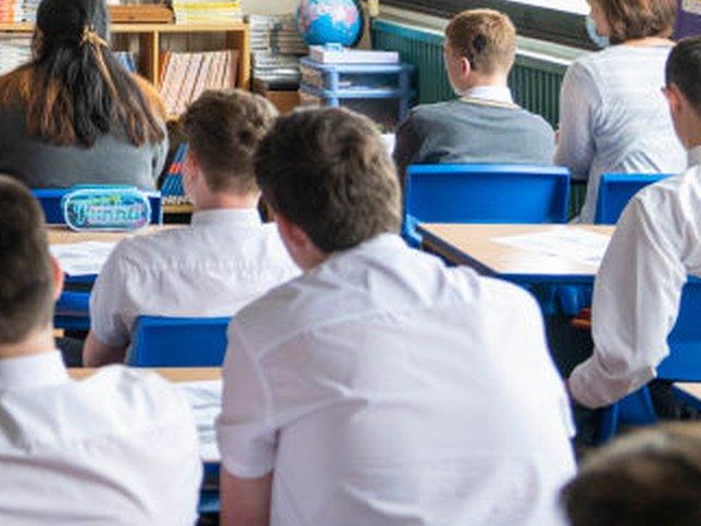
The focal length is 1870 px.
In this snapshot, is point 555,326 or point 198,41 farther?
point 198,41

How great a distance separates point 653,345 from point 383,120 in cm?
568

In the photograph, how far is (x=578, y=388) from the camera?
3.98 metres

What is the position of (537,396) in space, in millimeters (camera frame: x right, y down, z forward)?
(248, 177, 2488)

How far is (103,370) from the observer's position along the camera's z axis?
2388mm

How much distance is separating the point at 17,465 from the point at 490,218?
3620mm

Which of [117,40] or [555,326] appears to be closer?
[555,326]

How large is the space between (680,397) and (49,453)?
1.50 metres

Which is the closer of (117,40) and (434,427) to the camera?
(434,427)

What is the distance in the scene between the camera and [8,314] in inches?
90.4

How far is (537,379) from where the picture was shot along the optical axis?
250 centimetres

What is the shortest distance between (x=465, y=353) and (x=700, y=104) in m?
1.90

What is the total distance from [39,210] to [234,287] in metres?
1.45

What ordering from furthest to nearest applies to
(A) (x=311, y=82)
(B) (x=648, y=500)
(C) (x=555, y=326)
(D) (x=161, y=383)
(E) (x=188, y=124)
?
(A) (x=311, y=82), (C) (x=555, y=326), (E) (x=188, y=124), (D) (x=161, y=383), (B) (x=648, y=500)

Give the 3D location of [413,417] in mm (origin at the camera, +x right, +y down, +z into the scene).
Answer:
(81, 199, 2412)

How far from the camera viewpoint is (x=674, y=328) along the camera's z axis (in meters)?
4.11

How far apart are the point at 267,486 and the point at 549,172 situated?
318cm

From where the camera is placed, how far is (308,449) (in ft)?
8.07

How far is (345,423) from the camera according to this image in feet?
7.93

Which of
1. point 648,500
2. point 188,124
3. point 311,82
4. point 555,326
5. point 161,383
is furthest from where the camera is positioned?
point 311,82

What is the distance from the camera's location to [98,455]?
2.24 m

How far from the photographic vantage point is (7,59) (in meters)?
9.13

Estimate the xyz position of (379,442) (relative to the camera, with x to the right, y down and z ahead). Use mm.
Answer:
(38, 231, 2404)
